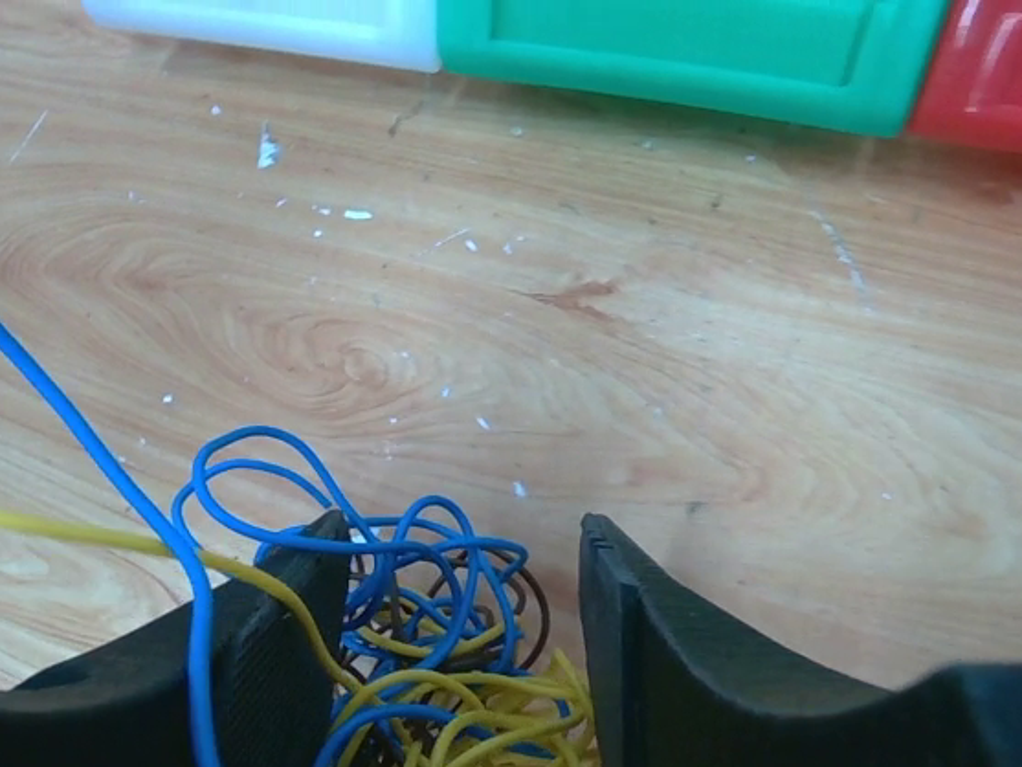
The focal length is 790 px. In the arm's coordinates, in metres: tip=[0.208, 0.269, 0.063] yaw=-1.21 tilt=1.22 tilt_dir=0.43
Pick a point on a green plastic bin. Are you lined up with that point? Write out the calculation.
Green plastic bin: pixel (817, 63)
Going straight down, the gripper lands at: (510, 579)
Error right in the image ≈ 0.080 m
Error up in the image ≈ 0.113 m
Image right, in the arm's axes = (cos(yaw), sin(yaw)) = (cos(-1.21), sin(-1.21)) = (0.353, -0.936)
Image up, in the arm's axes = (-sin(yaw), cos(yaw)) = (0.936, 0.353)
Move = error right × image right + error up × image up = 0.080 × (0.353, -0.936) + 0.113 × (0.936, 0.353) = (0.134, -0.035) m
Target = tip + move = (0.208, 0.269) + (0.134, -0.035) = (0.342, 0.234) m
Distance to move = √(0.134² + (-0.035)²) = 0.138 m
Lined up (within 0.02 m)? 0.138 ≥ 0.02, so no
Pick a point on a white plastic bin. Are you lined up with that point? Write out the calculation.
White plastic bin: pixel (384, 41)
Going straight down, the gripper lands at: (510, 579)
Error right in the image ≈ -0.030 m
Error up in the image ≈ 0.144 m
Image right, in the arm's axes = (cos(yaw), sin(yaw)) = (cos(-1.21), sin(-1.21)) = (0.353, -0.936)
Image up, in the arm's axes = (-sin(yaw), cos(yaw)) = (0.936, 0.353)
Move = error right × image right + error up × image up = -0.030 × (0.353, -0.936) + 0.144 × (0.936, 0.353) = (0.124, 0.079) m
Target = tip + move = (0.208, 0.269) + (0.124, 0.079) = (0.332, 0.348) m
Distance to move = √(0.124² + 0.079²) = 0.147 m
Lined up (within 0.02 m)? 0.147 ≥ 0.02, so no
